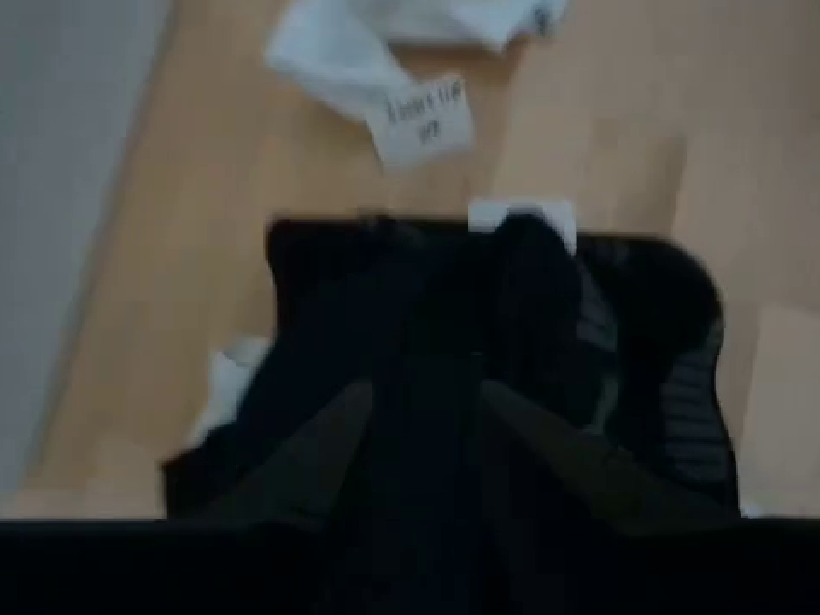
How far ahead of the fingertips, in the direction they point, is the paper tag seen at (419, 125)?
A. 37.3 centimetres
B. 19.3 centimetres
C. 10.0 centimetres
B
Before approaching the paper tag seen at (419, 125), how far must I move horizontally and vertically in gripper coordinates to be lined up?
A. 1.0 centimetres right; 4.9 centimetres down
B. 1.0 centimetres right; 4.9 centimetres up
B
